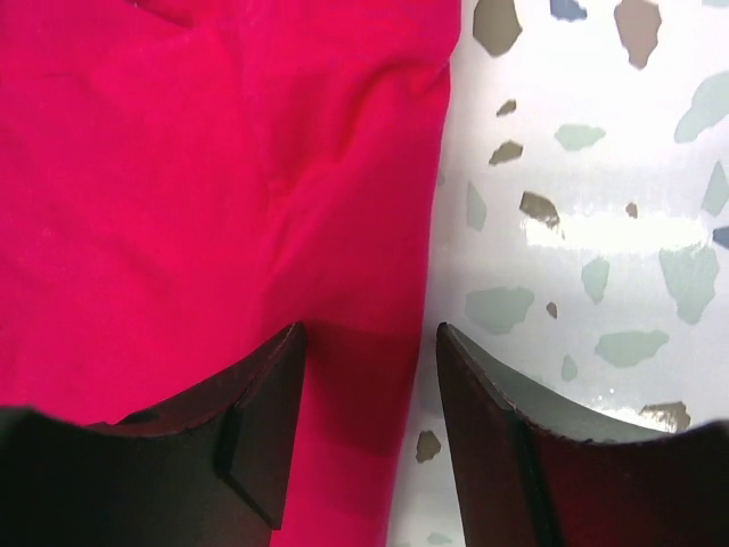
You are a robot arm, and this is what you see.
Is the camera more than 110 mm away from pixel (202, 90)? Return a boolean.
True

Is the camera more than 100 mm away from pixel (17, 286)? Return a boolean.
True

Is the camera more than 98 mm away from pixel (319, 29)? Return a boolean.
True

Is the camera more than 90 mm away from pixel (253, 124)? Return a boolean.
True

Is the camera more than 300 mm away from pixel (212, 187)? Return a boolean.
False

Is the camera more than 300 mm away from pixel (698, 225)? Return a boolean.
False

